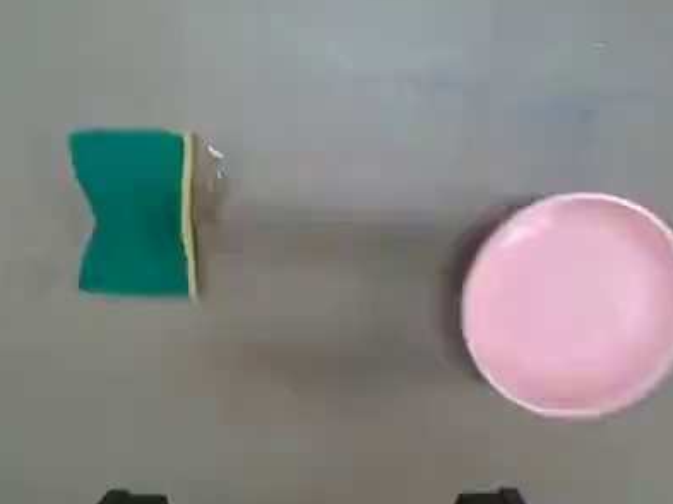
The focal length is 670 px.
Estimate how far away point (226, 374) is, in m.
0.452
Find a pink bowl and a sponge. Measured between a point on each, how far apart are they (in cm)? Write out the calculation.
Pink bowl: pixel (579, 288), depth ≈ 42.1 cm
Sponge: pixel (134, 172), depth ≈ 40.4 cm
Offset in the image plane ≈ 28.7 cm
Depth offset = 42.1 - 40.4 = 1.7 cm
Distance = √(offset in the image plane² + depth offset²) = √(28.7² + 1.7²) = 28.8 cm
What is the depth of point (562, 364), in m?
0.429
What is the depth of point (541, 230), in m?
0.410
